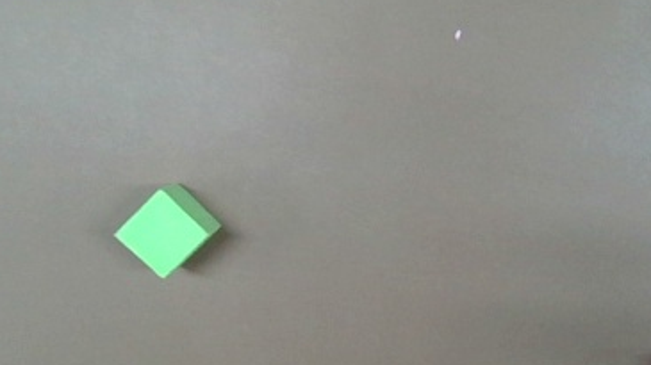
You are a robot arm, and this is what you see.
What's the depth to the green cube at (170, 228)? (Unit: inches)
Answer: About 24.3 in.
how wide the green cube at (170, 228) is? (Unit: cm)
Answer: About 7.2 cm.
